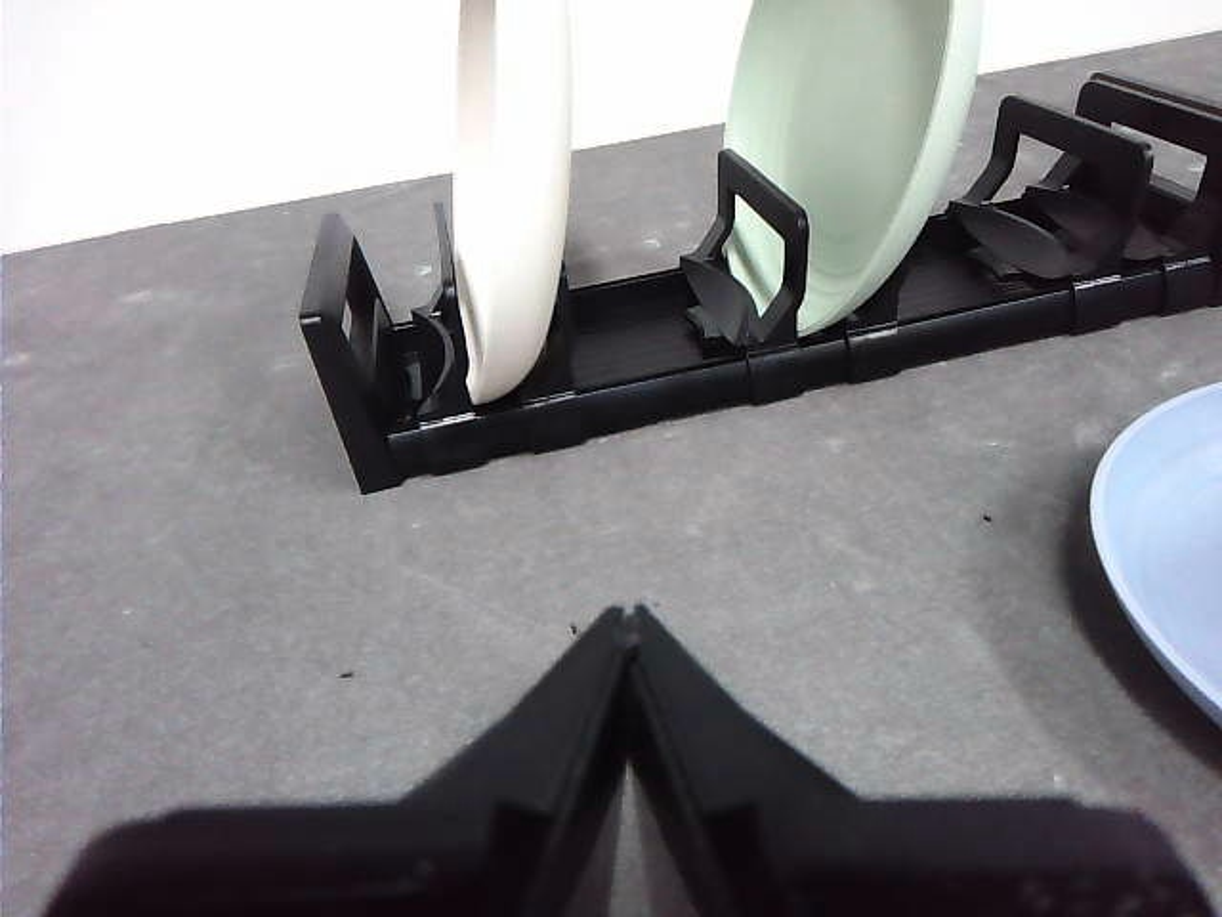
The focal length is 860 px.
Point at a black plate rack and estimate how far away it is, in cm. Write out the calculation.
Position in the image: (1104, 243)
Edges: (748, 162), (799, 392)
Size in pixels = √((799 - 748)² + (392 - 162)²) = 236 px
True size ≈ 10.6 cm
Depth = focal length · true size / size in pixels = 860 · 10.6 / 236 = 38.6 cm
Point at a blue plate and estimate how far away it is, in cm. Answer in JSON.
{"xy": [1156, 495], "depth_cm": 28.3}
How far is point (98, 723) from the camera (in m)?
0.271
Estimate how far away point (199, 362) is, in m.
0.467
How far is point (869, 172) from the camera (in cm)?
35.8
